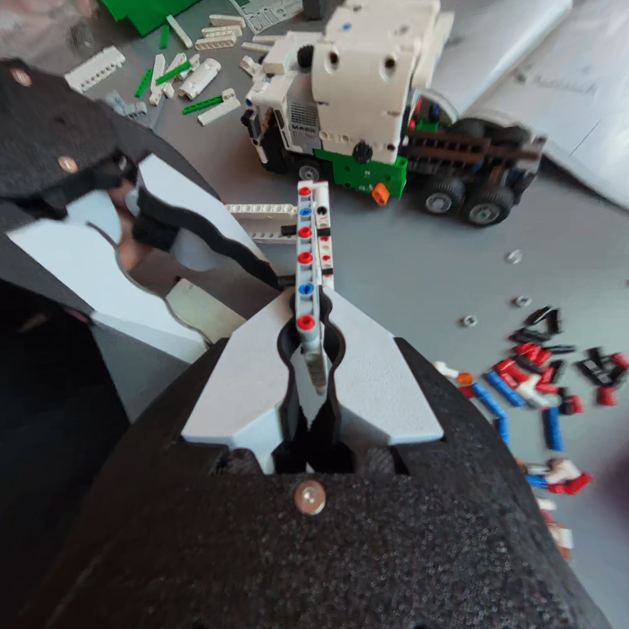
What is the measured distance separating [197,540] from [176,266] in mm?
235

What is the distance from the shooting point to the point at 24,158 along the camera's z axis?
10.8 centimetres

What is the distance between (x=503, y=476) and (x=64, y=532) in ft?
0.810

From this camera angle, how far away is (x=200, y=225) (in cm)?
15.3

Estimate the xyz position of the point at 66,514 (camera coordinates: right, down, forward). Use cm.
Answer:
(-16.1, 13.0, 17.1)

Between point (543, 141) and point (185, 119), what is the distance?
13.61 inches

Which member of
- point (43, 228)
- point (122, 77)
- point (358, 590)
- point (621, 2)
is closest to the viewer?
point (358, 590)

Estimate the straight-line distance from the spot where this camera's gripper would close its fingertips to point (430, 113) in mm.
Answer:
190

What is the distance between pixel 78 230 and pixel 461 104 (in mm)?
293

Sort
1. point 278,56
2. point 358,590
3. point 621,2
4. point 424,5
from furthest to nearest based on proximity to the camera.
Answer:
point 621,2 → point 278,56 → point 424,5 → point 358,590

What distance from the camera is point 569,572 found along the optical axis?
4.4 centimetres

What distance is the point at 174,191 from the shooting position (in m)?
0.143

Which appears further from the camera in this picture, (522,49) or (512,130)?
(522,49)

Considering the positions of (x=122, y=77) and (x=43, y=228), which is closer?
(x=43, y=228)

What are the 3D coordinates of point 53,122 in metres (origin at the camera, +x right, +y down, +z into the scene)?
(-0.115, -0.085, 0.117)

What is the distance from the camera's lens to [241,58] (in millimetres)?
325

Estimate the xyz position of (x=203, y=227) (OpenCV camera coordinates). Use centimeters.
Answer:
(-6.5, -5.1, 15.4)

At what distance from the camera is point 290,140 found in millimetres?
201

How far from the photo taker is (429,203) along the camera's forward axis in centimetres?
20.4

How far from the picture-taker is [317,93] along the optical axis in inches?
6.33

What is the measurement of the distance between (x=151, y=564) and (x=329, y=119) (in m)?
0.216

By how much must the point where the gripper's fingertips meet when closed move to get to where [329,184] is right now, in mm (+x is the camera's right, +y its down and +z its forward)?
(14, -104, 89)

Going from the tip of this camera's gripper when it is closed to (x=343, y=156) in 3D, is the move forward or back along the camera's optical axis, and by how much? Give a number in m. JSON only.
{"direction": "forward", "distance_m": 0.042}

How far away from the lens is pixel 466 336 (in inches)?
7.13

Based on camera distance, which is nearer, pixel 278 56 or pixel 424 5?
pixel 424 5

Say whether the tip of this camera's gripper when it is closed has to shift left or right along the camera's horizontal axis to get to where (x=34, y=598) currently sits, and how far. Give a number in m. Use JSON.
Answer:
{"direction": "left", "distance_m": 0.043}

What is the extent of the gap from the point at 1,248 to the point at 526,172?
0.276 m
